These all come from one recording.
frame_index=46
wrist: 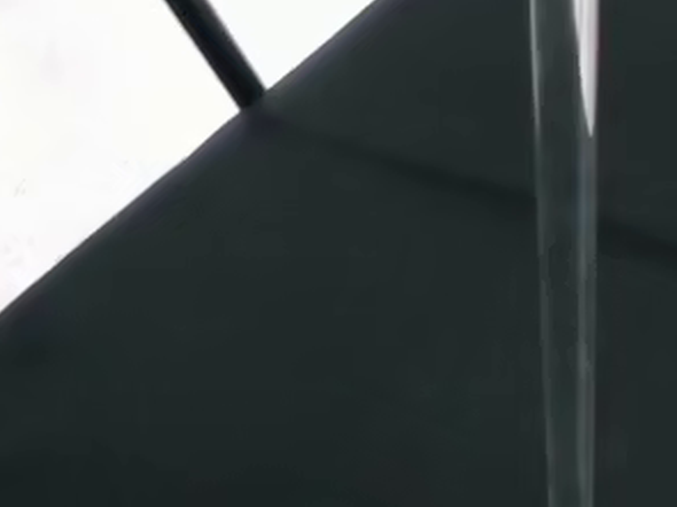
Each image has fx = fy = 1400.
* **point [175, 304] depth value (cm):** 60.4
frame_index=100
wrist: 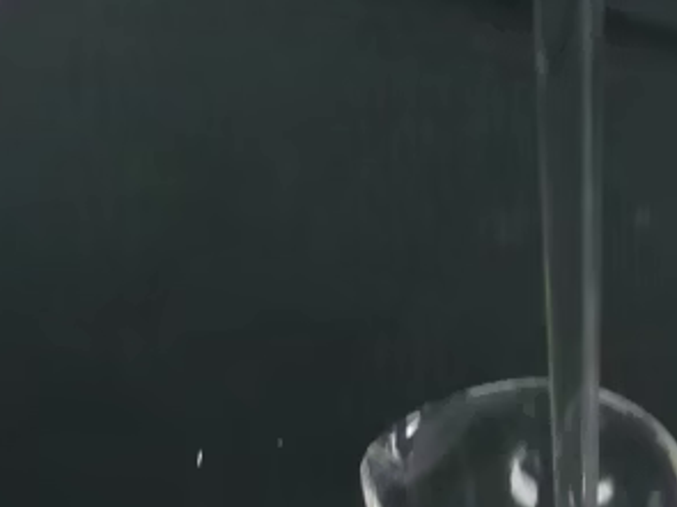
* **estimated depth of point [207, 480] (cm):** 42.1
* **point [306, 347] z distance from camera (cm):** 45.4
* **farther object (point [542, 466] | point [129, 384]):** point [129, 384]
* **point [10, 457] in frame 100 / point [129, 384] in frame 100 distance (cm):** 4.2
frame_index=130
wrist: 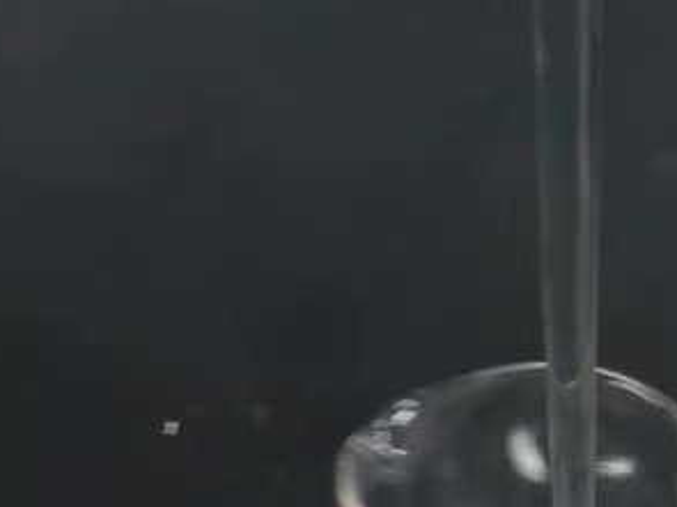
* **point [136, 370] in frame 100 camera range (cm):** 45.6
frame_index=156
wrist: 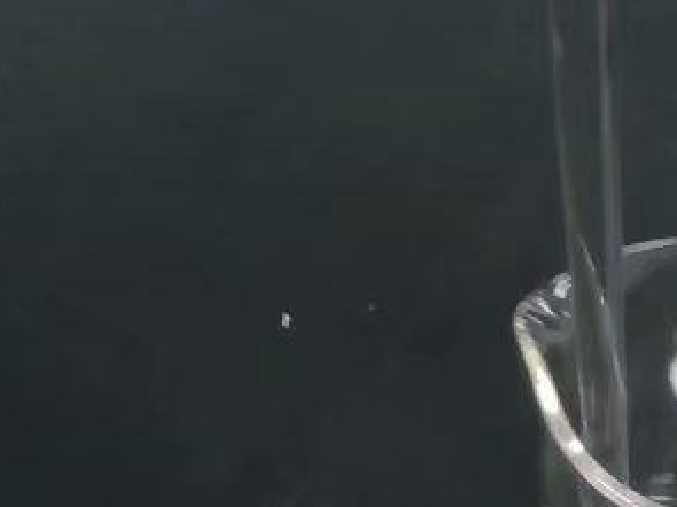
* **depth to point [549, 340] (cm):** 27.3
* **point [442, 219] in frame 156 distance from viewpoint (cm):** 41.7
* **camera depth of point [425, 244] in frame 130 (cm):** 42.0
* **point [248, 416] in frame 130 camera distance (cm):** 38.6
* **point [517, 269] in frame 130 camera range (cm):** 40.8
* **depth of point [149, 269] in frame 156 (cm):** 41.5
